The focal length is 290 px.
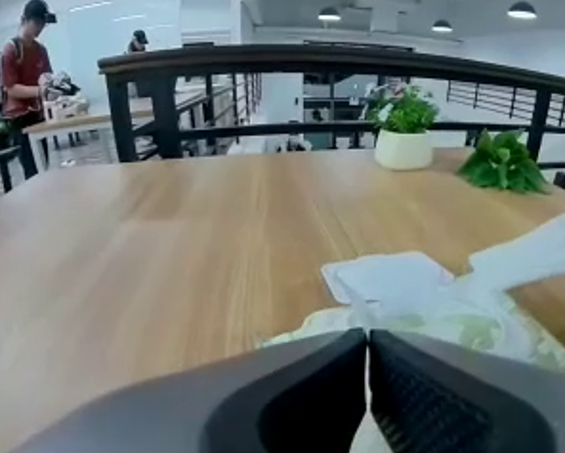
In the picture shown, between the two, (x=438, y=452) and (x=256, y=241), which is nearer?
(x=438, y=452)

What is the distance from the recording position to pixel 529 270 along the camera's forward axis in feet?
0.54

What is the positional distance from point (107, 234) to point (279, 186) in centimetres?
27.9

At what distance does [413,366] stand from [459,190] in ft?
1.56

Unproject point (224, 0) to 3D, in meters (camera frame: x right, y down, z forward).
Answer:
(-1.193, -3.708, 4.120)

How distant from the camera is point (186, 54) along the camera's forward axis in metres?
0.72

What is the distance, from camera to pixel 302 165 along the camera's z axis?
1.991 ft

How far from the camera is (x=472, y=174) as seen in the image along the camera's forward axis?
477 millimetres

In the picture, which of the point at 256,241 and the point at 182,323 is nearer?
the point at 182,323

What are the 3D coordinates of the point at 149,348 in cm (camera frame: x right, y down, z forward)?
(-11.3, 10.2, 23.8)

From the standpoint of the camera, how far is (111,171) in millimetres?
655

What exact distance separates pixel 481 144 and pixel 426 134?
0.12 metres

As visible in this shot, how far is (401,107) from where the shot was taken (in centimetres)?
51.0

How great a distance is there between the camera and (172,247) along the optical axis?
0.37 m

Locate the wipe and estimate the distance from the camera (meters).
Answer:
[554, 253], 0.153 meters

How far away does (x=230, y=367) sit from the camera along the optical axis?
8.5 cm

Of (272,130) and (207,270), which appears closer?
(207,270)

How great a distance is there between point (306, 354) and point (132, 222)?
41.6 centimetres
